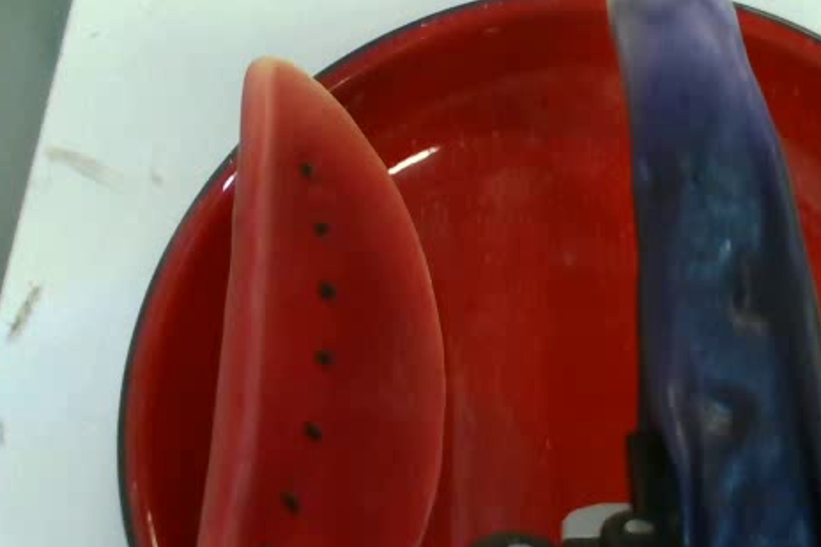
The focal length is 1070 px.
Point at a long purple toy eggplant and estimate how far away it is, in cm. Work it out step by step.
Location: (726, 344)
Opposite edges: (642, 275), (808, 263)
Span in pixels = √((808 − 642)² + (275 − 263)²) = 166 px
Real span ≈ 2.6 cm
Depth = focal length × real span ÷ span in pixels = 1070 × 2.6 ÷ 166 = 16.8 cm
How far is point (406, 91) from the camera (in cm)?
32.6
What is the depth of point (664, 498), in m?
0.149
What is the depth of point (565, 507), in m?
0.301
